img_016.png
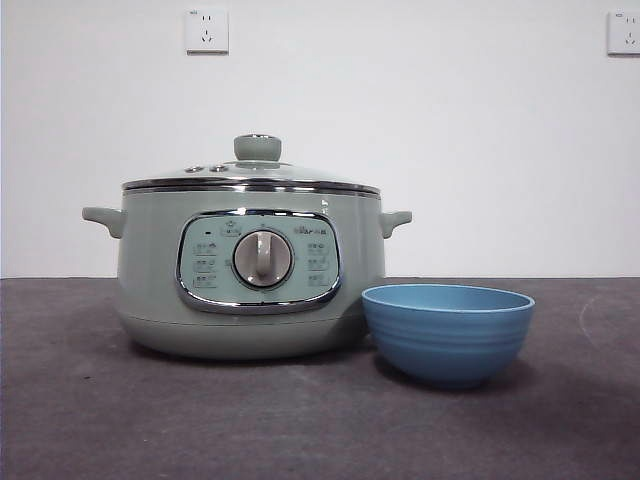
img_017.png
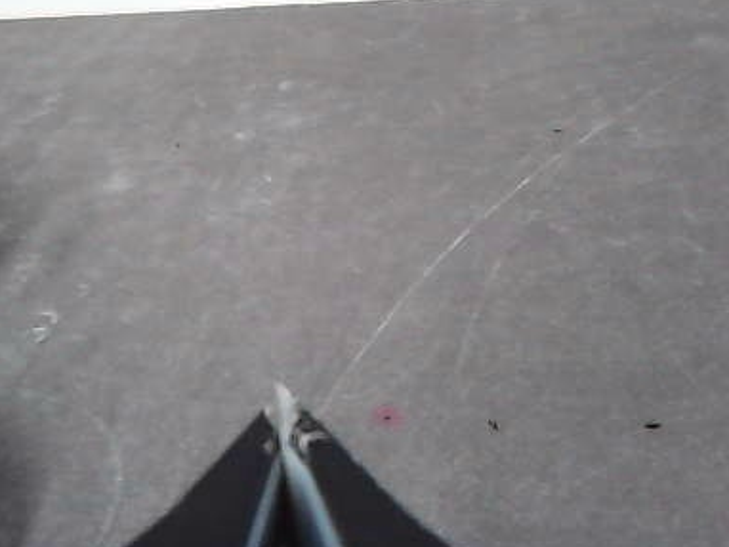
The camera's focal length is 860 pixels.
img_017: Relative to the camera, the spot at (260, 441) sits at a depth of 115 mm.
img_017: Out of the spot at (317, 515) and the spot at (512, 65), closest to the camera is the spot at (317, 515).
